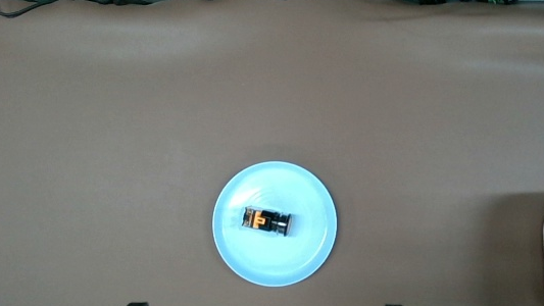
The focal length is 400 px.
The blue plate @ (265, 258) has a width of 0.186 metres.
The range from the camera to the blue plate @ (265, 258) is 0.601 metres.
